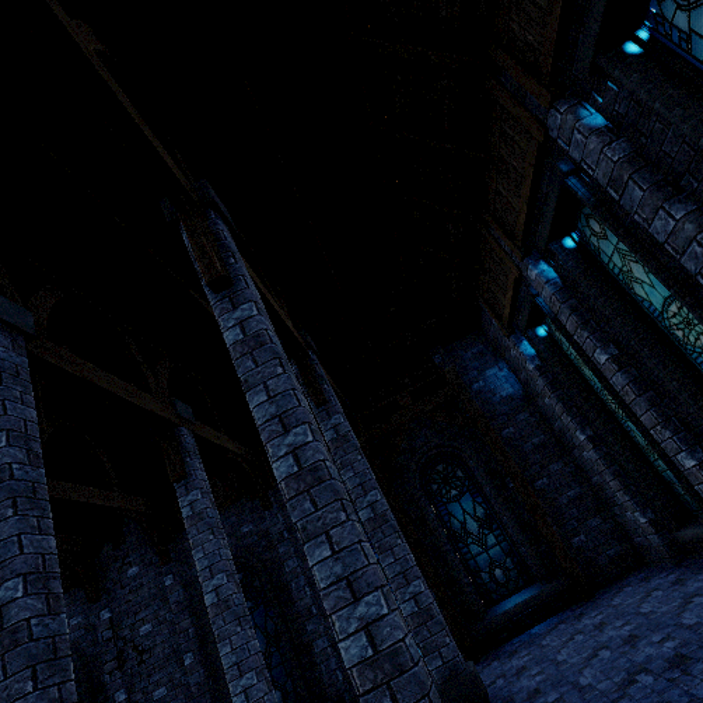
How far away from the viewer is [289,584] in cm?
1088

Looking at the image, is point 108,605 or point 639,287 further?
point 108,605

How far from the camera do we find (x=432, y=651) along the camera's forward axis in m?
6.51

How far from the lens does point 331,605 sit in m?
3.58

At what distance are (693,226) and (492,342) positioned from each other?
8.21 metres

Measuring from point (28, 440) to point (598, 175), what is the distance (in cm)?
728

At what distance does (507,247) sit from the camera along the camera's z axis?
845 cm

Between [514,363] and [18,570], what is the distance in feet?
34.1

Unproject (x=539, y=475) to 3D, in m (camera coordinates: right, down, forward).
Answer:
(4.71, 3.10, 10.63)

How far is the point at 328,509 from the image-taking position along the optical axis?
393 centimetres

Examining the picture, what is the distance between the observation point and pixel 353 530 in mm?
3844

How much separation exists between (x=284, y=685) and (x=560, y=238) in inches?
452

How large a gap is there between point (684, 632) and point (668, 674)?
41.7 inches

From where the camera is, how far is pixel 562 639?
7229 mm

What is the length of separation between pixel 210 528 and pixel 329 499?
17.3 feet

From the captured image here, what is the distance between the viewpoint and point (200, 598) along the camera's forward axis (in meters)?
11.1

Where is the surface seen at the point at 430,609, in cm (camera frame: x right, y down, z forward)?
(127, 411, 677)

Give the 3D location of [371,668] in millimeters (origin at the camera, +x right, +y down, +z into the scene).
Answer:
(162, 2452, 3293)

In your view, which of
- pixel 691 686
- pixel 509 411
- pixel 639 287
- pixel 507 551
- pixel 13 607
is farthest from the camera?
pixel 509 411

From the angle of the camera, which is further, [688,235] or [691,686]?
[688,235]

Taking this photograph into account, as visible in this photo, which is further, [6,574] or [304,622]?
[304,622]

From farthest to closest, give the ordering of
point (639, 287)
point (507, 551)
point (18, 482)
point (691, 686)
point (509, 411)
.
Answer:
point (509, 411)
point (507, 551)
point (639, 287)
point (18, 482)
point (691, 686)

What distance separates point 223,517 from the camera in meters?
12.1
